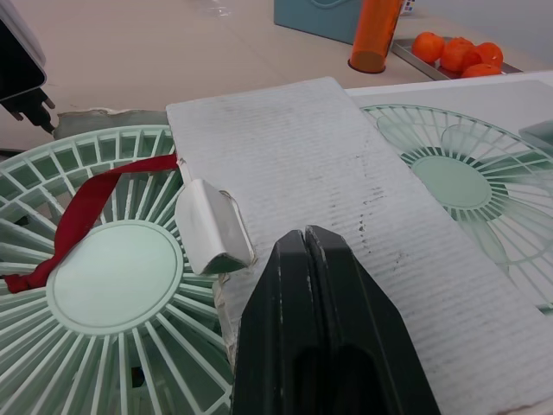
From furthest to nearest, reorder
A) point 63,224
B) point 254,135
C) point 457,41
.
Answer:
point 457,41
point 254,135
point 63,224

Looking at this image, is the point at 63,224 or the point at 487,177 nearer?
the point at 63,224

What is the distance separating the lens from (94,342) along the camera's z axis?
0.093 meters

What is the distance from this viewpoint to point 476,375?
0.265 ft

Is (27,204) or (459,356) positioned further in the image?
(27,204)

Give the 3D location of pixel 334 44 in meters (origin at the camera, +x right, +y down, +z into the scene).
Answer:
(0.079, -0.229, 0.459)

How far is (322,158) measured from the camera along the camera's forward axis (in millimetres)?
129

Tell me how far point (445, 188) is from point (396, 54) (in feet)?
1.316

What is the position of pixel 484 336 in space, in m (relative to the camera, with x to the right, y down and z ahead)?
(0.054, 0.032, 0.087)

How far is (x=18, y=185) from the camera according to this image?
0.407ft

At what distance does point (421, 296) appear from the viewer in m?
0.094

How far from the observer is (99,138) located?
0.141 metres

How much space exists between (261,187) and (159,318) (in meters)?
0.052

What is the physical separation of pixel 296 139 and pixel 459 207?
0.214ft

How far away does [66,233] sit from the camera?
0.107 meters

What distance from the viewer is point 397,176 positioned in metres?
0.126

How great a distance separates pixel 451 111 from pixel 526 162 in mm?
43

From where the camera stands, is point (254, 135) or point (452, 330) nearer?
point (452, 330)

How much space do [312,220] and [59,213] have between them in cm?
9.1

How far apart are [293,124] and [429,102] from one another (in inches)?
3.19

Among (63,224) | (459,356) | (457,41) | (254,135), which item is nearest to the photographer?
(459,356)

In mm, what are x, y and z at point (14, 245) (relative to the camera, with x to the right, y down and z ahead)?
(-85, 11, 109)

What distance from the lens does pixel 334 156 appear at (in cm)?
13.0
